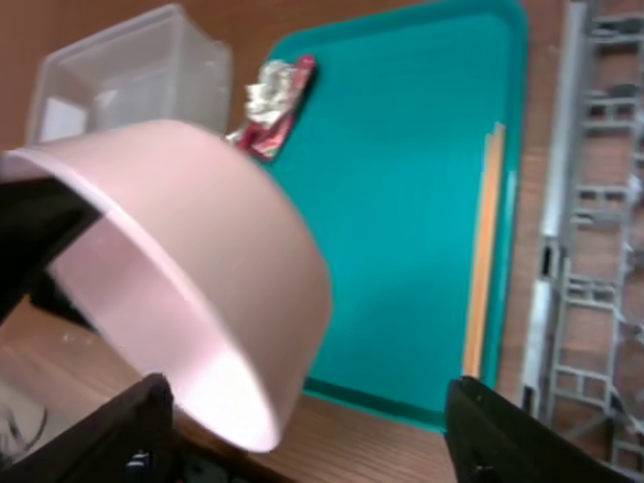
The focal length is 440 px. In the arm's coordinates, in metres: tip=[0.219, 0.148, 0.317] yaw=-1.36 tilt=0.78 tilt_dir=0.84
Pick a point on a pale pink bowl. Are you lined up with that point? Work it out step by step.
Pale pink bowl: pixel (192, 275)
Going straight down, the gripper lands at: (501, 340)
Error right in the image ≈ -0.018 m
Error up in the image ≈ 0.026 m
Image right, in the arm's axes = (cos(yaw), sin(yaw)) = (cos(-1.36), sin(-1.36)) = (0.209, -0.978)
Image up, in the arm's axes = (-sin(yaw), cos(yaw)) = (0.978, 0.209)
Move = error right × image right + error up × image up = -0.018 × (0.209, -0.978) + 0.026 × (0.978, 0.209) = (0.022, 0.023) m
Goal = tip + move = (0.219, 0.148) + (0.022, 0.023) = (0.241, 0.171) m
Distance to move = √(0.022² + 0.023²) = 0.032 m
Lined up (within 0.02 m)? 0.032 ≥ 0.02, so no
